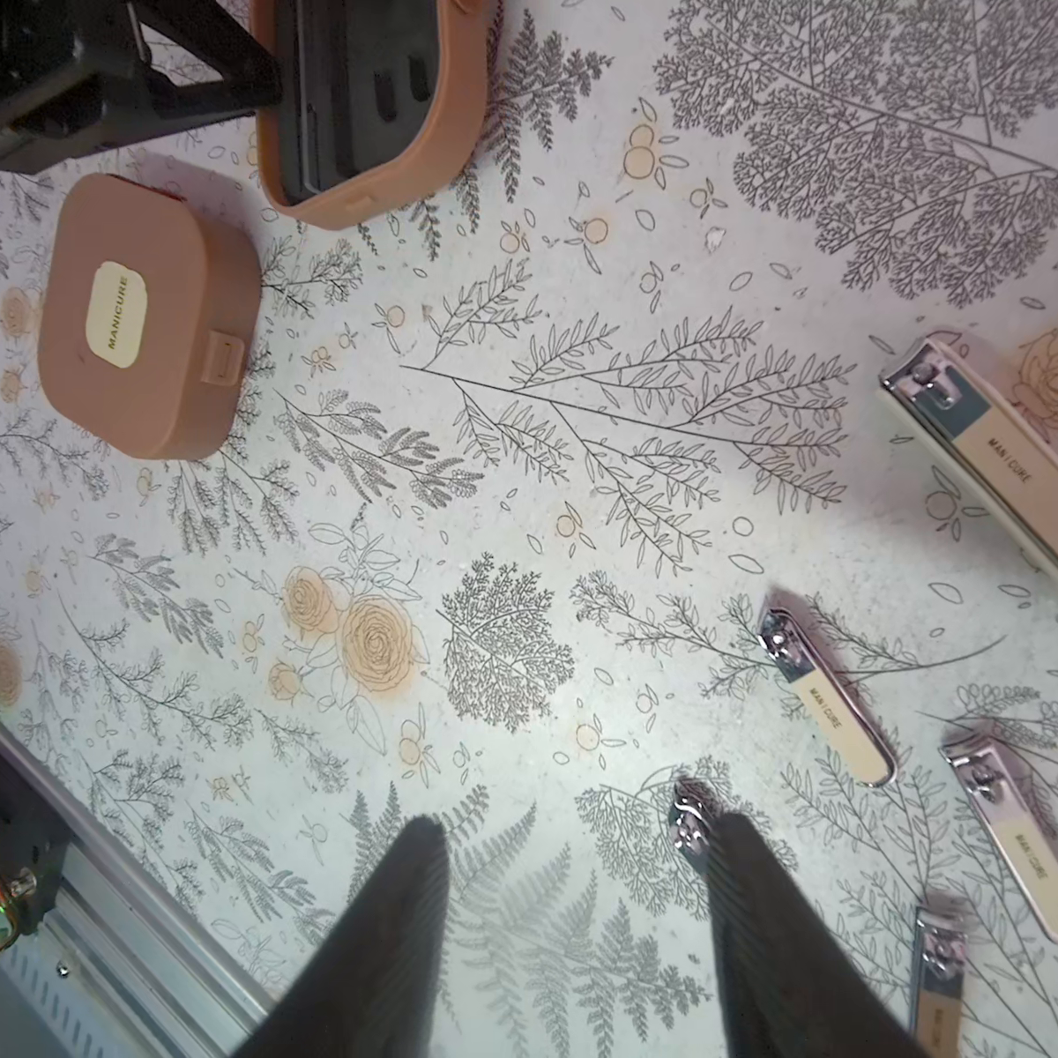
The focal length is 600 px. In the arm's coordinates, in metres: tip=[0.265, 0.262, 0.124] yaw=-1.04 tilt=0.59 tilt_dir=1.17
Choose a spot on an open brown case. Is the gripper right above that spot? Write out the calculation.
Open brown case: pixel (443, 119)
Where the gripper would land: (702, 685)
Offset right in the image ≈ -0.079 m
Offset up in the image ≈ 0.175 m
Image right, in the arm's axes = (cos(yaw), sin(yaw)) = (cos(-1.04), sin(-1.04)) = (0.506, -0.862)
Image up, in the arm's axes = (-sin(yaw), cos(yaw)) = (0.862, 0.506)
Move = offset right × image right + offset up × image up = -0.079 × (0.506, -0.862) + 0.175 × (0.862, 0.506) = (0.111, 0.157) m
Target = tip + move = (0.265, 0.262) + (0.111, 0.157) = (0.376, 0.419) m
Distance to move = √(0.111² + 0.157²) = 0.192 m
Lined up (within 0.02 m)? 0.192 ≥ 0.02, so no
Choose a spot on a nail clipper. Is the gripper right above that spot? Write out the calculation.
Nail clipper: pixel (689, 825)
Where the gripper would land: (702, 685)
Offset right in the image ≈ -0.003 m
Offset up in the image ≈ -0.041 m
Image right, in the arm's axes = (cos(yaw), sin(yaw)) = (cos(-1.04), sin(-1.04)) = (0.506, -0.862)
Image up, in the arm's axes = (-sin(yaw), cos(yaw)) = (0.862, 0.506)
Move = offset right × image right + offset up × image up = -0.003 × (0.506, -0.862) + (-0.041) × (0.862, 0.506) = (-0.037, -0.018) m
Target = tip + move = (0.265, 0.262) + (-0.037, -0.018) = (0.228, 0.244) m
Distance to move = √((-0.037)² + (-0.018)²) = 0.041 m
Lined up (within 0.02 m)? 0.041 ≥ 0.02, so no
